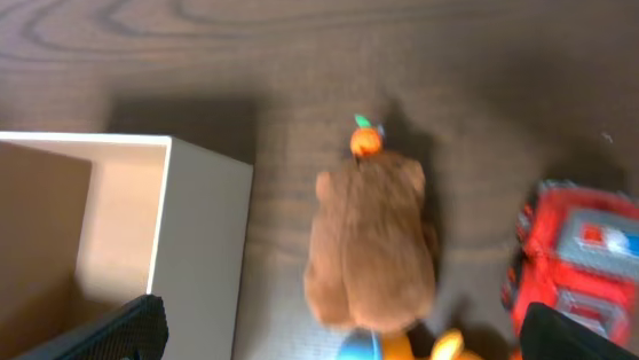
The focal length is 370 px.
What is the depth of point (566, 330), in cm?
7.6
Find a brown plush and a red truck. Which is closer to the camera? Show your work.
Brown plush: at (370, 280), depth: about 20.6 cm
Red truck: at (582, 267), depth: about 18.5 cm
Compare the depths: 18.5 < 20.6
Closer: red truck
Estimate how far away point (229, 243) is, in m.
0.28
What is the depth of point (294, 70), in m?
0.32
